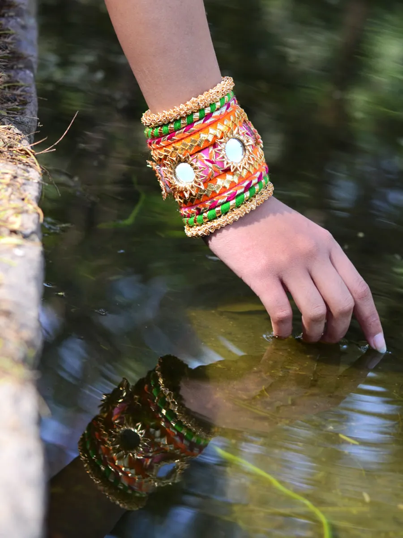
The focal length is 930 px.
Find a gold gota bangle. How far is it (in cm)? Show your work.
Pixel: (188, 105)
Edge pixels: (143, 124), (233, 85)
Size in the image = √((233 − 143)² + (124 − 85)²) = 98 px
True size ≈ 6.9 cm
Distance = focal length × true size / size in the image = 930 × 6.9 / 98 = 65.5 cm
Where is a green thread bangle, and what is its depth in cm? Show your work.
Pixel: (187, 119)
Edge pixels: (147, 137), (233, 96)
Size in the image = √((233 − 147)² + (137 − 96)²) = 95 px
True size ≈ 6.8 cm
Distance = focal length × true size / size in the image = 930 × 6.8 / 95 = 66.6 cm
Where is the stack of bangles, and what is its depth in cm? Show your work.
Pixel: (209, 159)
Edge pixels: (190, 99), (228, 223)
Size in the image = √((228 − 190)² + (223 − 99)²) = 130 px
True size ≈ 9.2 cm
Distance = focal length × true size / size in the image = 930 × 9.2 / 130 = 65.8 cm
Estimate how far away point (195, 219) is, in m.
0.67
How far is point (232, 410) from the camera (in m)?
0.61
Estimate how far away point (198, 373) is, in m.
0.64
